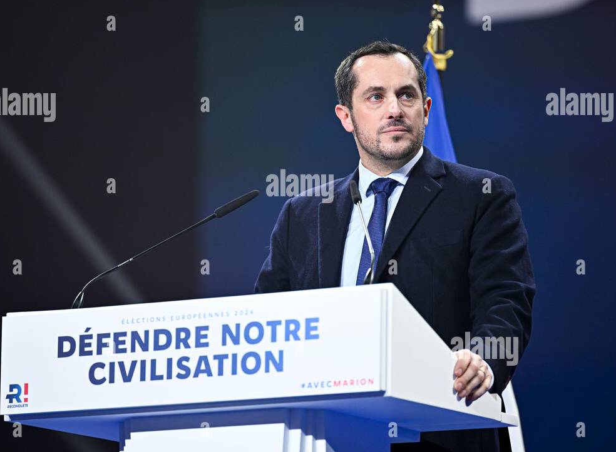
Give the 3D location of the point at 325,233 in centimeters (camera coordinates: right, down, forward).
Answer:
(5, 2, 583)

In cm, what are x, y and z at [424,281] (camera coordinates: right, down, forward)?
(31, 15, 548)

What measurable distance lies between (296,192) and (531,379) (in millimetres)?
1343

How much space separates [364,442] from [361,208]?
116cm

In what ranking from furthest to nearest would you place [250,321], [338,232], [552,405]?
[552,405] > [338,232] > [250,321]

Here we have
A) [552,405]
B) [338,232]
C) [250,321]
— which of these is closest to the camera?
[250,321]

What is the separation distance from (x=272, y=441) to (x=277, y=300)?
11.4 inches

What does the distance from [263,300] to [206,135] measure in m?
5.46

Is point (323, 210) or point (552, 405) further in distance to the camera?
point (552, 405)

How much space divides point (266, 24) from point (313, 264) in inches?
165

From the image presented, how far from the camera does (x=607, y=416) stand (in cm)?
901

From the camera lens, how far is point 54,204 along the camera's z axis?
9.50 metres

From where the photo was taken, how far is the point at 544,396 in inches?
362

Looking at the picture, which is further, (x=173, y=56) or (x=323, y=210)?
(x=173, y=56)

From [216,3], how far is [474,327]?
503cm

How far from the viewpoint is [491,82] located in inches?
384

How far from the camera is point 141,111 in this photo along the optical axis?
32.3ft

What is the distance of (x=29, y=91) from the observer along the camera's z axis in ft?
32.6

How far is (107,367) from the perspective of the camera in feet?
14.6

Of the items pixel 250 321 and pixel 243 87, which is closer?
pixel 250 321

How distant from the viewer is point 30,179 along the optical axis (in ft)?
31.5

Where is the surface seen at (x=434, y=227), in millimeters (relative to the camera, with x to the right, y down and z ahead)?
(342, 3, 5599)

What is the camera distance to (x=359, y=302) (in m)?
4.03
